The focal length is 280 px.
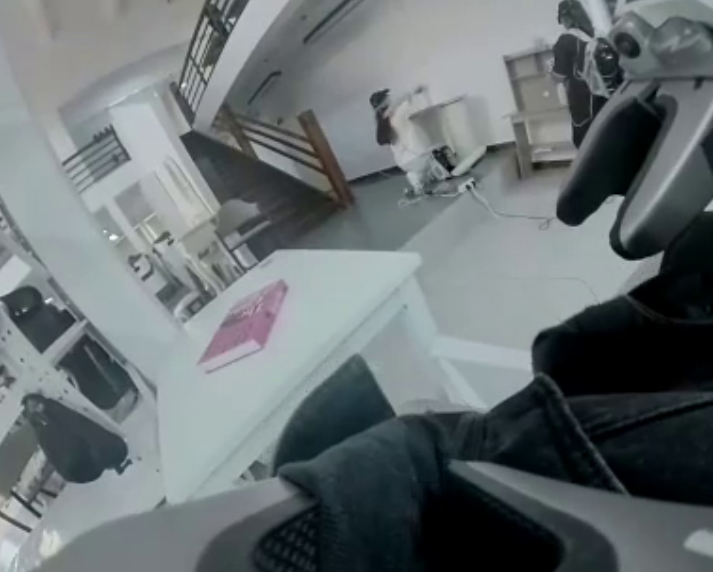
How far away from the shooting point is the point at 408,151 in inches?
109.59

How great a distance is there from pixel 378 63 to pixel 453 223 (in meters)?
2.715

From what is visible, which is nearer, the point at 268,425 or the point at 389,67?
the point at 268,425

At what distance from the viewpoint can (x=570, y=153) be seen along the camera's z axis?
238.6 centimetres

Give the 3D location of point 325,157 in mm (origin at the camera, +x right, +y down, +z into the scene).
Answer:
(-407, -1584, 3459)

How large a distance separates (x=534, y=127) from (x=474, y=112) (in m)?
0.705

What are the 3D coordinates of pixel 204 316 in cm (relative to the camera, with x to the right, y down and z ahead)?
(-53.8, 9.6, 96.8)

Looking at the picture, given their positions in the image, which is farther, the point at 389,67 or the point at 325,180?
the point at 325,180

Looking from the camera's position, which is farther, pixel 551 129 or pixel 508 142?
pixel 508 142

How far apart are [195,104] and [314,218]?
3937mm

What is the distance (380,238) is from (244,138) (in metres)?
3.806

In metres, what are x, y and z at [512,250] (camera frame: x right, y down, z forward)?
(1.036, -0.267, 1.739)

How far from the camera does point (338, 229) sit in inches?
114.95

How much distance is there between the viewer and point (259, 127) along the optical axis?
426.3 centimetres

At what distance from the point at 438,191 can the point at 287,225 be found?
187.8cm

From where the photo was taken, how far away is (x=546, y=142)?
2.586 metres

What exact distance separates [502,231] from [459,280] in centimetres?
65.3

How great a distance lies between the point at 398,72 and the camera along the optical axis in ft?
10.454

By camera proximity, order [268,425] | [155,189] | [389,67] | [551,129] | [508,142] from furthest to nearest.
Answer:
[155,189] → [389,67] → [508,142] → [551,129] → [268,425]

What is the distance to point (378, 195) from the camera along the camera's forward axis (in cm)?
342.0

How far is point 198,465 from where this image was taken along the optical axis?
0.353 meters

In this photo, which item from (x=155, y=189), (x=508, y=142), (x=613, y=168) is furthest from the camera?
(x=155, y=189)

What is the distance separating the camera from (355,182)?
492.6cm
